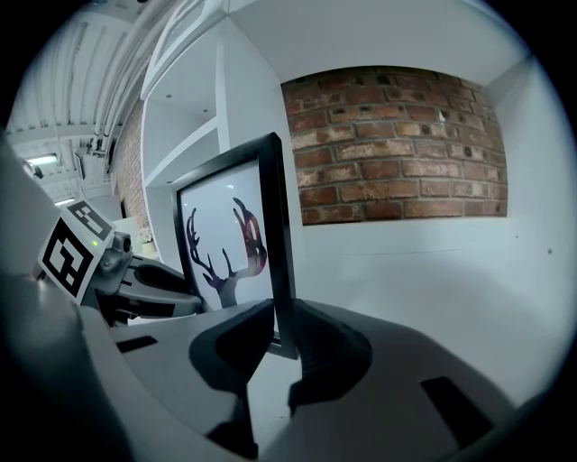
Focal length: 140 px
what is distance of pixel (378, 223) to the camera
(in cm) 28.4 centimetres
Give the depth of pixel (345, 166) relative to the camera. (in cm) 34.4 centimetres
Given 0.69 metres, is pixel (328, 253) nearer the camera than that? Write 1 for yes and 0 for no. 1
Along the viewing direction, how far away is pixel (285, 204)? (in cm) 10.9 centimetres
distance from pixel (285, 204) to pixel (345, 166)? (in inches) 13.2 inches
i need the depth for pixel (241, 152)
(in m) 0.103 metres
